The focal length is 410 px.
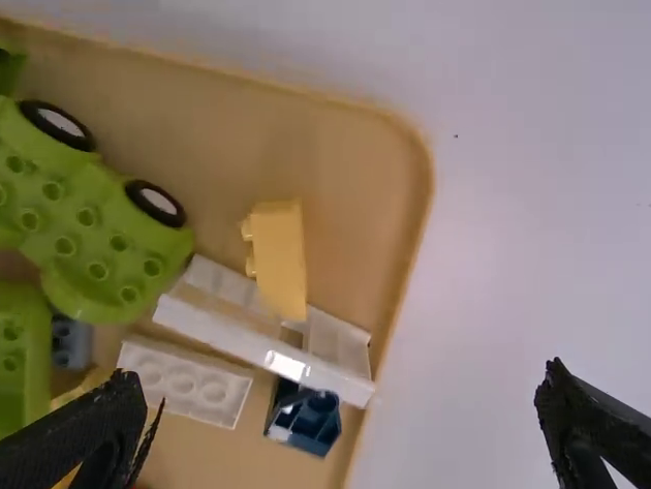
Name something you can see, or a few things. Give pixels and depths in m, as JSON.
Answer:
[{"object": "dark blue block", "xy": [305, 419], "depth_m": 0.188}, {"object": "yellow block", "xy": [277, 256], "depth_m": 0.173}, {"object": "white brick", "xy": [185, 381], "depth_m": 0.206}]

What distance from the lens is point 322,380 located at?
174 millimetres

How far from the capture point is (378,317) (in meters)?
0.212

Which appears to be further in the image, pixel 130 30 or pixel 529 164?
pixel 529 164

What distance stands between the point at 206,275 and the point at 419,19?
0.152 meters

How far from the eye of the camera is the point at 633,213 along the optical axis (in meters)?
0.204

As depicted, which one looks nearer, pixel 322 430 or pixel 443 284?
pixel 322 430

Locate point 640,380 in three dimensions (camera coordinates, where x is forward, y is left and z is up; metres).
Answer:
(0.230, -0.185, -0.080)

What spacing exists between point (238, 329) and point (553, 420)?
0.389 ft

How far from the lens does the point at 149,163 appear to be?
188 mm

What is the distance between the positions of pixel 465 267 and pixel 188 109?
15.5 centimetres

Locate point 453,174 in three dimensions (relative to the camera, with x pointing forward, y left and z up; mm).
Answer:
(197, -63, 34)

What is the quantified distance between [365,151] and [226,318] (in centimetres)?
9.7

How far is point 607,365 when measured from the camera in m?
0.227

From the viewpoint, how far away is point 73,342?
200 millimetres

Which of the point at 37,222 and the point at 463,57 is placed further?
the point at 463,57

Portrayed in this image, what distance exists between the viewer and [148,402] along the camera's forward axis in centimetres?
9.1

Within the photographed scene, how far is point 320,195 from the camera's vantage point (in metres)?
0.193
